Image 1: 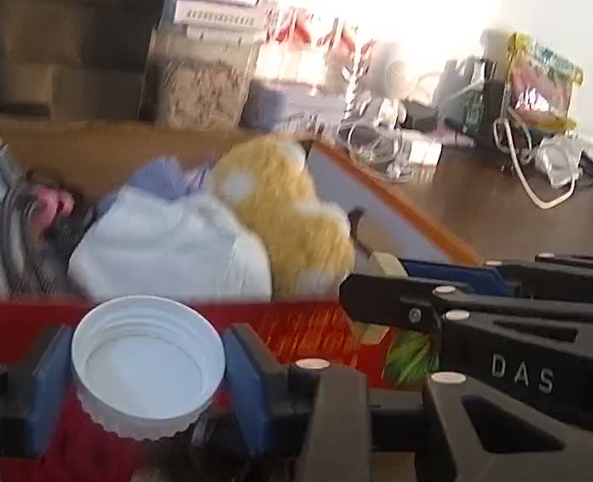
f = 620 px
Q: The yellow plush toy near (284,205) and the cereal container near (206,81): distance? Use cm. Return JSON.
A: {"value_cm": 37.9}
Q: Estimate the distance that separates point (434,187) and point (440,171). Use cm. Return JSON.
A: {"value_cm": 8.3}
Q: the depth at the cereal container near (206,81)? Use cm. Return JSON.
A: {"value_cm": 66.0}
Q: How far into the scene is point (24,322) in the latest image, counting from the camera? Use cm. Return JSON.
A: {"value_cm": 20.9}
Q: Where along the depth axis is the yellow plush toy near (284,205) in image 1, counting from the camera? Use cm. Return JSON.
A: {"value_cm": 32.7}
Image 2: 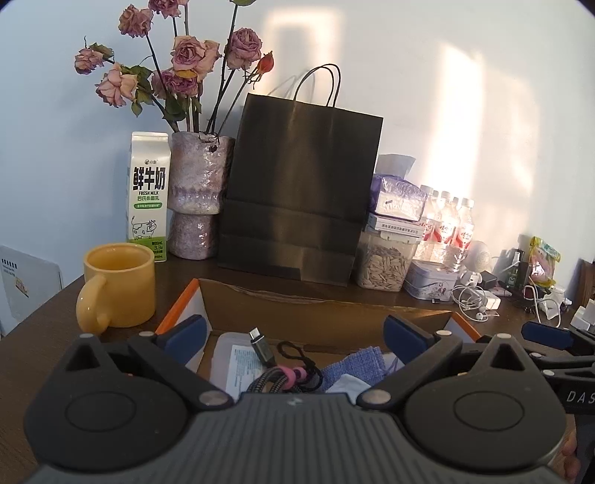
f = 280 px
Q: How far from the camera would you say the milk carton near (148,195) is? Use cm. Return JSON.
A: {"value_cm": 42.7}
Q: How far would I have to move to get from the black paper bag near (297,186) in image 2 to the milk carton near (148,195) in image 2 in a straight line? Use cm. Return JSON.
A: {"value_cm": 26.7}
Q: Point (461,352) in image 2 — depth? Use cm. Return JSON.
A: {"value_cm": 8.2}
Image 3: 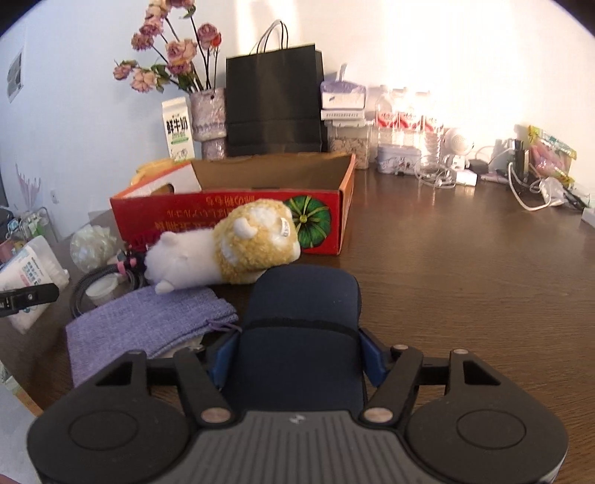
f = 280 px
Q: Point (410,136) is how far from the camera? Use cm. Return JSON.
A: {"value_cm": 63.1}
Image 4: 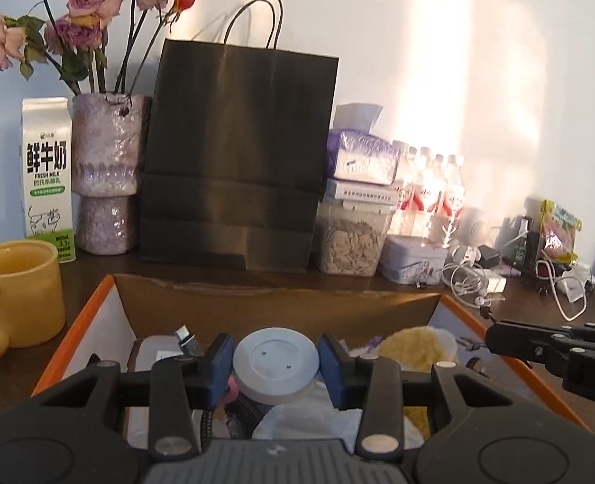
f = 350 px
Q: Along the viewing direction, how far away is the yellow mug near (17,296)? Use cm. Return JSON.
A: {"value_cm": 23.2}
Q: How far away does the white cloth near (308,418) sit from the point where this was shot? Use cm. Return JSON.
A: {"value_cm": 18.7}
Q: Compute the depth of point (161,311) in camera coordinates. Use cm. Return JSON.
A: {"value_cm": 29.5}
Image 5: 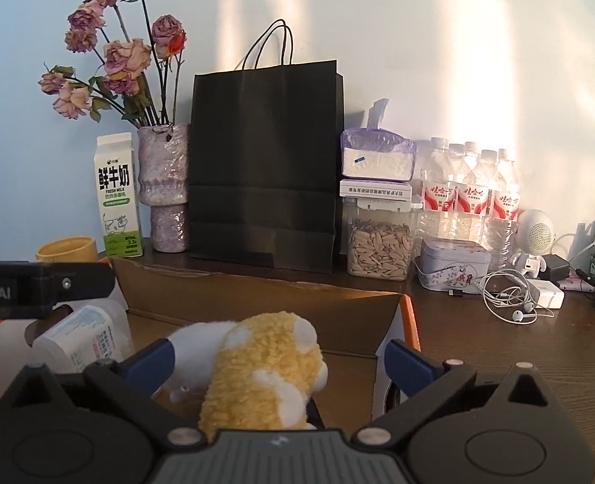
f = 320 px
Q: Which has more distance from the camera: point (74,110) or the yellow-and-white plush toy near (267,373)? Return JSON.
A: {"value": "point (74,110)"}
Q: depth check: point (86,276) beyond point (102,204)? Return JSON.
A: {"value": false}
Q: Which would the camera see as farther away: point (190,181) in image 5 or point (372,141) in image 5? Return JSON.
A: {"value": "point (190,181) in image 5"}
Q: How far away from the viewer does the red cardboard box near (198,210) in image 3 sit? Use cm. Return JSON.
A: {"value_cm": 30.0}
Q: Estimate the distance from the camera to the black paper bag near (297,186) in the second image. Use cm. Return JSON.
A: {"value_cm": 49.2}
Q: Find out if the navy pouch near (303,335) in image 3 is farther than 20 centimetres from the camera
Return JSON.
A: {"value": false}
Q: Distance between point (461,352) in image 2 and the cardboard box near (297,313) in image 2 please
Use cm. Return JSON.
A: {"value_cm": 23.5}
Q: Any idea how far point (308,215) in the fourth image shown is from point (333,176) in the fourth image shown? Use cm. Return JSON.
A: {"value_cm": 7.0}
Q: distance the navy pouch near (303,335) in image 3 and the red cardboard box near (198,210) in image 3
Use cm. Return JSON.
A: {"value_cm": 23.4}
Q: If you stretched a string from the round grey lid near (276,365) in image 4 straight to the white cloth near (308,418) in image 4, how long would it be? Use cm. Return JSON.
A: {"value_cm": 8.4}
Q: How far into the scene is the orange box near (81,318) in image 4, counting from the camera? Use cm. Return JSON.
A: {"value_cm": 20.5}
